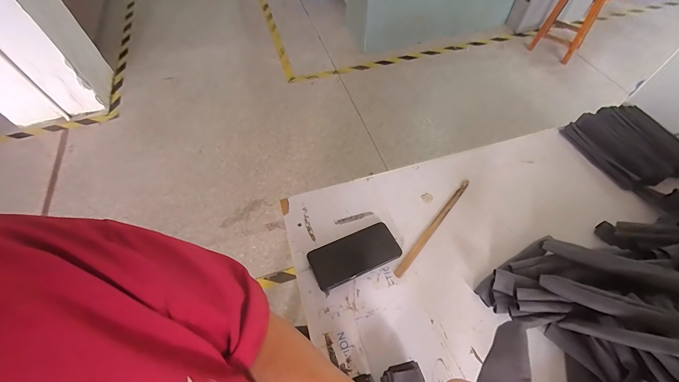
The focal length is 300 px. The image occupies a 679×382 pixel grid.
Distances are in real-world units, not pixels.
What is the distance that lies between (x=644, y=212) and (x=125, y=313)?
0.854m

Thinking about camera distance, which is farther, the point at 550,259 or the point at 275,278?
the point at 275,278

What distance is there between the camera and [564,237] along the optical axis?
1.890ft

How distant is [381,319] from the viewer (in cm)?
49.8

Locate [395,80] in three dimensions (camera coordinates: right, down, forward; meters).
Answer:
(0.391, -0.776, 2.070)

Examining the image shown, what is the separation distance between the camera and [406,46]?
2197 millimetres

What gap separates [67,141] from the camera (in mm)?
1843

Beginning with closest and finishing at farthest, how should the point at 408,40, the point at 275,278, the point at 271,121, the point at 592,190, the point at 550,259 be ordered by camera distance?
the point at 550,259 → the point at 592,190 → the point at 275,278 → the point at 271,121 → the point at 408,40

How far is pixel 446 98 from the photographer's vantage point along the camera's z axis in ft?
6.790

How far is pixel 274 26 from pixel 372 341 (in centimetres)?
271.1

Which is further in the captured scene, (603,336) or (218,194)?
(218,194)

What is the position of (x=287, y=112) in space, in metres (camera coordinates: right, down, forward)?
(-0.342, -0.518, 1.940)

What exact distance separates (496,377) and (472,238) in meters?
0.327

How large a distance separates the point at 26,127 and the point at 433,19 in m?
2.827

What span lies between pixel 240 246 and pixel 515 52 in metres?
2.371

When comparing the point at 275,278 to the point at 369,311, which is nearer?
the point at 369,311

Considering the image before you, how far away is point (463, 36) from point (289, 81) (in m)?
1.360

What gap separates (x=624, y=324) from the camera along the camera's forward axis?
407 mm

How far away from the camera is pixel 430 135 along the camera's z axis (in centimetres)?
191.7

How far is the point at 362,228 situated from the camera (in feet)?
1.927

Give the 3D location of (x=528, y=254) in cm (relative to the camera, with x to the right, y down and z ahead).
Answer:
(34.7, 11.6, 54.1)

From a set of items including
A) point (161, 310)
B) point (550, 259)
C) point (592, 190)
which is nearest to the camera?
point (161, 310)

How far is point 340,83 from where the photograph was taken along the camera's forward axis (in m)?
2.061
